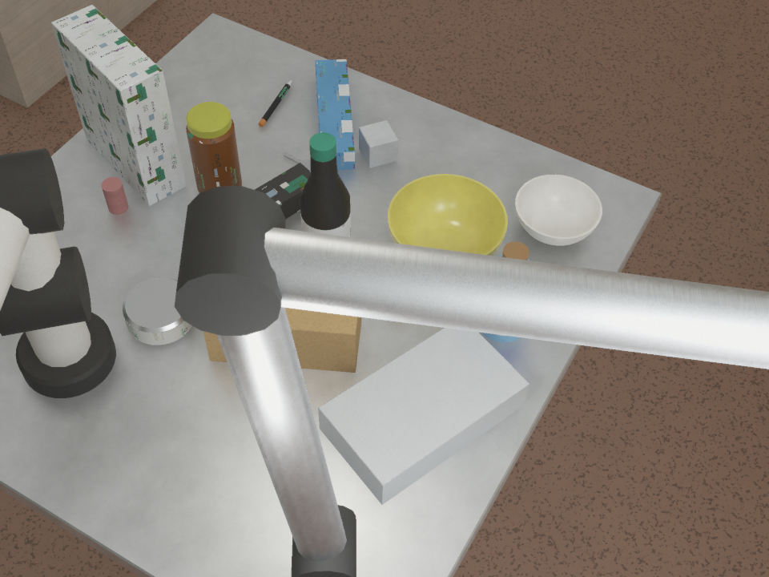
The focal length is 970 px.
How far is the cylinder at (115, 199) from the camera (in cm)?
130.2
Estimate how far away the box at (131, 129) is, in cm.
125.1
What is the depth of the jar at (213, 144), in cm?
123.8
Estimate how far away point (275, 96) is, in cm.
146.8
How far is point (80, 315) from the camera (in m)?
1.04
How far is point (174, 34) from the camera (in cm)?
266.5
